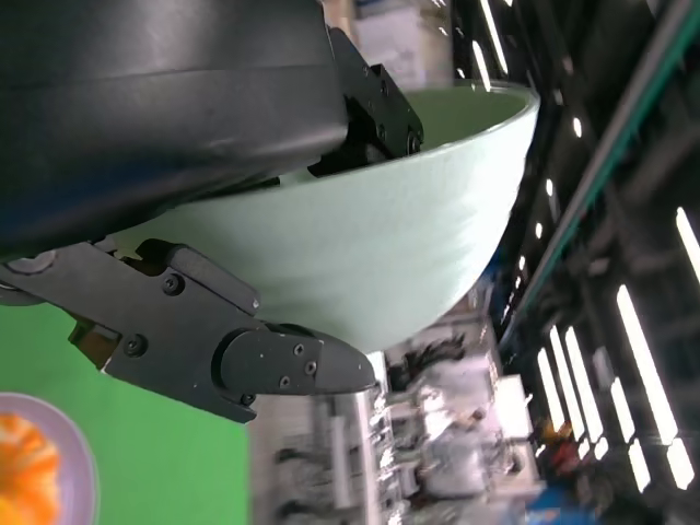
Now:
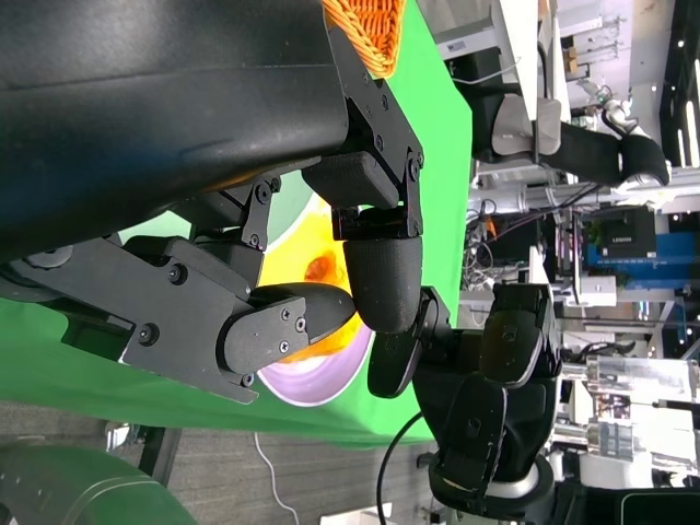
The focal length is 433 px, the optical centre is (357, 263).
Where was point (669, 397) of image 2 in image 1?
[476, 407]
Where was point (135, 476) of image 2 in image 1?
out of view
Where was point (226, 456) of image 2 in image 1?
out of view
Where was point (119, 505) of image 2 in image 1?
out of view
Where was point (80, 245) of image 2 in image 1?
on the gripper
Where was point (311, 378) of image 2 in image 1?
out of view
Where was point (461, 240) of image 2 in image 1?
hidden
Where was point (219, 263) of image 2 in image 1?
on the gripper
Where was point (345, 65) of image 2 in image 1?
on the gripper
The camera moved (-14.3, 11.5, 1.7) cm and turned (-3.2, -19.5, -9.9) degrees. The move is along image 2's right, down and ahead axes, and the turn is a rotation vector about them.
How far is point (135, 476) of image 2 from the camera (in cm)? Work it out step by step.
Same point in image 1: out of view, so can't triangulate
Depth ≈ 39.8 cm
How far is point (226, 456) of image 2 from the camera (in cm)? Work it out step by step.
Same point in image 1: out of view, so can't triangulate
Depth ≈ 112.6 cm
